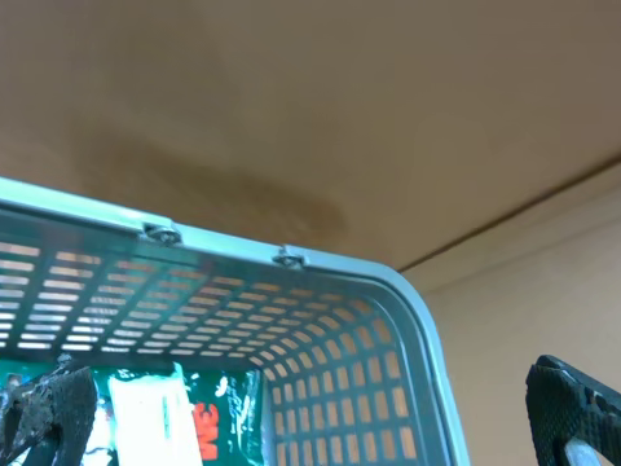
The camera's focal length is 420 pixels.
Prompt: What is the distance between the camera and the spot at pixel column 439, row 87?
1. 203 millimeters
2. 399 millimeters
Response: 2.

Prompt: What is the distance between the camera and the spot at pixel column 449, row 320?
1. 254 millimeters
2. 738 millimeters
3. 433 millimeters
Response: 2.

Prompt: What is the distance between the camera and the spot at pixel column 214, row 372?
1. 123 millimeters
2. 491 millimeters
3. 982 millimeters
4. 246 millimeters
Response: 2.

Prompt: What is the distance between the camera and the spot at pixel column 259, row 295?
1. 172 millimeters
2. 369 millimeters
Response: 2.

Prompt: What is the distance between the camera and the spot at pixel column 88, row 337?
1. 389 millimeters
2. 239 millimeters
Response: 1.

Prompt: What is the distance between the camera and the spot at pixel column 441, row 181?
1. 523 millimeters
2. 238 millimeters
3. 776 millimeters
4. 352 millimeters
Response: 1.

